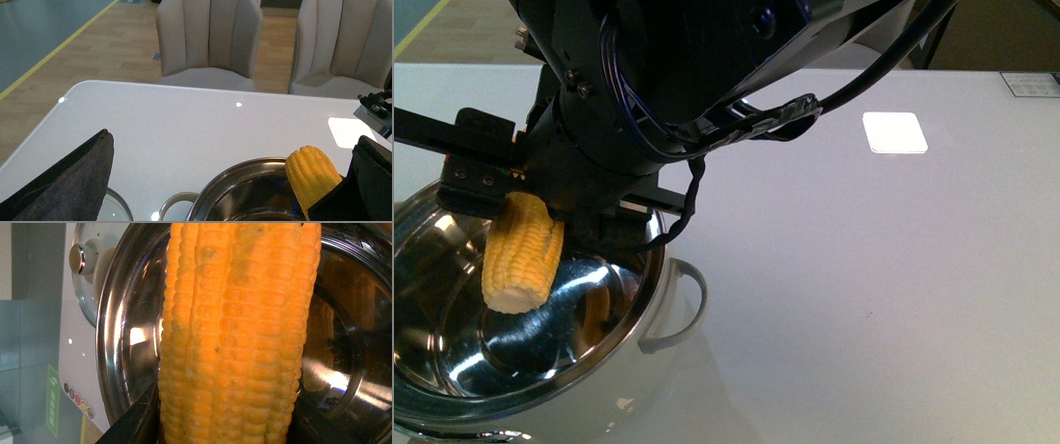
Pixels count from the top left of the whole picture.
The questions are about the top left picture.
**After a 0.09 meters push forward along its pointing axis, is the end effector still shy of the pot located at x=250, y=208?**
yes

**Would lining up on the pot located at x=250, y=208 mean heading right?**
yes

